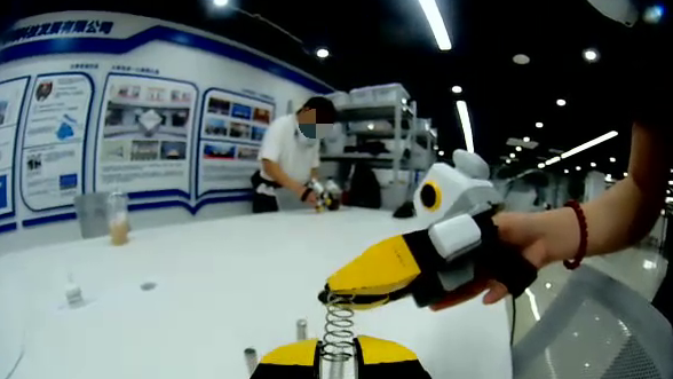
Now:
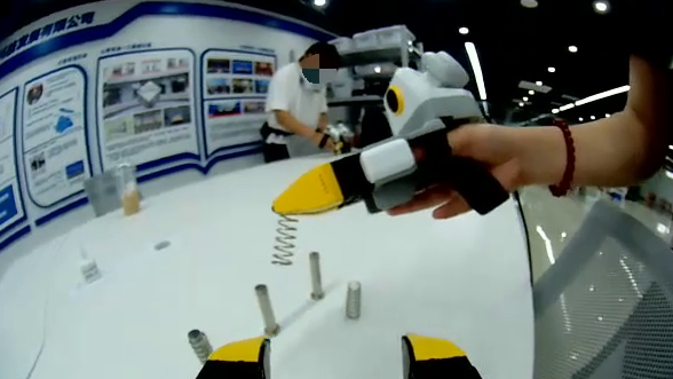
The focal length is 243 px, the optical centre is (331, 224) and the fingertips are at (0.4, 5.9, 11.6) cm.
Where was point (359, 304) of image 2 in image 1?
[342, 372]
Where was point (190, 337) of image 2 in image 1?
out of view
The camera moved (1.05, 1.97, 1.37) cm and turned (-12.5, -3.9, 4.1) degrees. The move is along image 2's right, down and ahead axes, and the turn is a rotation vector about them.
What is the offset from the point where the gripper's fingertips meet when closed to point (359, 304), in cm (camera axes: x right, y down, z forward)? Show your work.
In image 1: (342, 372)
Lens distortion: too large to triangulate
Estimated depth: about 25.5 cm
Right of the camera: about 3.0 cm
Down from the camera: about 8.7 cm
Offset = (right, down, depth) - fingertips = (3.0, 8.7, 25.5) - (0.4, 5.9, 11.6) = (2.6, 2.8, 13.9) cm
Would closing now pinch that exact spot? no
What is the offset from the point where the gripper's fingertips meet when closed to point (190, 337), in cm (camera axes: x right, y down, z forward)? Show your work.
In image 1: out of view, so can't triangulate
Estimated depth: about 14.6 cm
Right of the camera: about -10.6 cm
Down from the camera: about 8.4 cm
Offset = (right, down, depth) - fingertips = (-10.6, 8.4, 14.6) - (0.4, 5.9, 11.6) = (-11.0, 2.5, 3.0) cm
Would closing now pinch that exact spot? no
